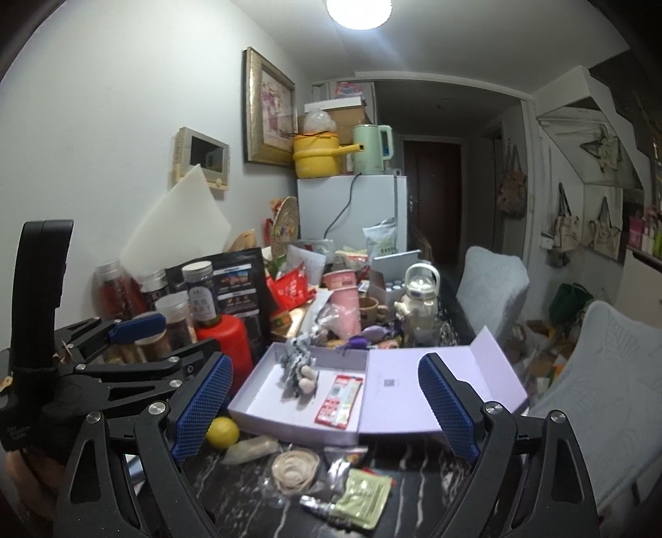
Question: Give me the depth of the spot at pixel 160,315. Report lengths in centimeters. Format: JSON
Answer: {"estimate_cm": 19.5}

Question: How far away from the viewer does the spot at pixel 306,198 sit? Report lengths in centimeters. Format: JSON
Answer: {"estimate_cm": 116.0}

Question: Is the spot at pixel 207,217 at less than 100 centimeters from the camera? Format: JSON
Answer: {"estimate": true}

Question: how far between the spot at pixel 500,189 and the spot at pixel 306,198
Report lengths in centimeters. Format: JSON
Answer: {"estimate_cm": 189.2}

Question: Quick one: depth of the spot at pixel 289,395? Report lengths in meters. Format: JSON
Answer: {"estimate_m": 0.477}

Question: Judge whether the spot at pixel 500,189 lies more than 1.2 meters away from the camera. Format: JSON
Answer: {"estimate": true}

